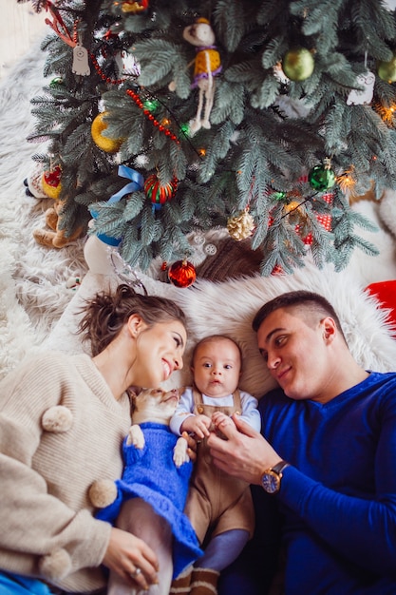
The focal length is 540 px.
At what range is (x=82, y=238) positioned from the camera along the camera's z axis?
84.0 inches

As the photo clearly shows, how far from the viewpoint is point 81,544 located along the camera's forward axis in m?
1.10

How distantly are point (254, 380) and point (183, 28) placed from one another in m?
0.95

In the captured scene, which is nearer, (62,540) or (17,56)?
(62,540)

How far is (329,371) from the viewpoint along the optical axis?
4.71 ft

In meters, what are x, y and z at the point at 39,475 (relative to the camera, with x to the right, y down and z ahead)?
(-0.34, 0.38, 1.13)

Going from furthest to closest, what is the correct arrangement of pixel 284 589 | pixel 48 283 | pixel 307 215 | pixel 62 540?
pixel 48 283 > pixel 307 215 > pixel 284 589 > pixel 62 540

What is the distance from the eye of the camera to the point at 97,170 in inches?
69.1

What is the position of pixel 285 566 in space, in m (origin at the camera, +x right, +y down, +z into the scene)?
(0.22, 0.67, 1.35)

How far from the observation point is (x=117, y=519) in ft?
3.96

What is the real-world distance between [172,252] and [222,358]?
0.36m

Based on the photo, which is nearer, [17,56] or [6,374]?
[6,374]

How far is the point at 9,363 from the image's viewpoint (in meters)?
1.68

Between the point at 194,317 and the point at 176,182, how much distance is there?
405 millimetres

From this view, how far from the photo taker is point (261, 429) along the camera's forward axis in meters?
1.49

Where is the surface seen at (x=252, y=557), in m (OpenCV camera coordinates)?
(0.14, 0.66, 1.36)

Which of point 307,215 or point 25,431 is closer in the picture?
point 25,431

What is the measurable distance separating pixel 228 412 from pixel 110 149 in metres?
0.81

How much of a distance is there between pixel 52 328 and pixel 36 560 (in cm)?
92

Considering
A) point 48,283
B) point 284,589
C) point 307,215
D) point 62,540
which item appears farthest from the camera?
point 48,283

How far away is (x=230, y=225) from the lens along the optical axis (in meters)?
1.55

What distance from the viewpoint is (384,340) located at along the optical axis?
63.4 inches

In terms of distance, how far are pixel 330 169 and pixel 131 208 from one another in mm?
554
